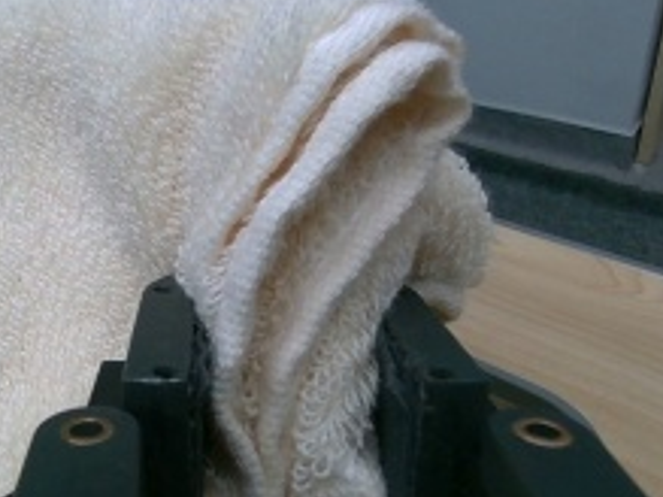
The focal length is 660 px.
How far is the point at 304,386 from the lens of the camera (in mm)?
88

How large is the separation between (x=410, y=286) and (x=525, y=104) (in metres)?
1.441

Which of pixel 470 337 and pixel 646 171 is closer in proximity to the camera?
pixel 470 337

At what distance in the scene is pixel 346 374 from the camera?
8.9cm

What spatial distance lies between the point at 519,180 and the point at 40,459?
1.475m

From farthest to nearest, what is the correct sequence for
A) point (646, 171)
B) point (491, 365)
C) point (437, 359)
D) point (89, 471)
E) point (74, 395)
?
1. point (646, 171)
2. point (491, 365)
3. point (74, 395)
4. point (437, 359)
5. point (89, 471)

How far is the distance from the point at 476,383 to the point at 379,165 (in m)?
0.030

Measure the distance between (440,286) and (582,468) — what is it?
0.045 meters

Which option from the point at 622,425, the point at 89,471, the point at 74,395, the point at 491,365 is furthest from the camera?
the point at 491,365

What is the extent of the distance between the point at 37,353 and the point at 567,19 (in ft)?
4.466

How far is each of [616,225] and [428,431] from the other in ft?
4.444

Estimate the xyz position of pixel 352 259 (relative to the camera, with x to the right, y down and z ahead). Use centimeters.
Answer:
(0.2, 0.1, 8.8)

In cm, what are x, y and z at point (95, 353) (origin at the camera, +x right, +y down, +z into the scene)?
(-3.9, 1.8, 10.5)

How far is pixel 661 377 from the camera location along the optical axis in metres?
0.361

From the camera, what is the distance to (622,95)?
134.7 centimetres

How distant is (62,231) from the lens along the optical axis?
10.8 centimetres

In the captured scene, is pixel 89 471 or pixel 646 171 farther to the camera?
pixel 646 171

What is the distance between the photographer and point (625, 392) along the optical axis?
1.167ft

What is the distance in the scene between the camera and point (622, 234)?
1313 millimetres

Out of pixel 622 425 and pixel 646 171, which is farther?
pixel 646 171

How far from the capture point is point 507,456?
6.9 cm

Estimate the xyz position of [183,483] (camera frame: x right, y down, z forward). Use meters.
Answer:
(-0.017, 0.027, 0.073)

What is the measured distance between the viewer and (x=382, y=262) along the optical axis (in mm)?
92
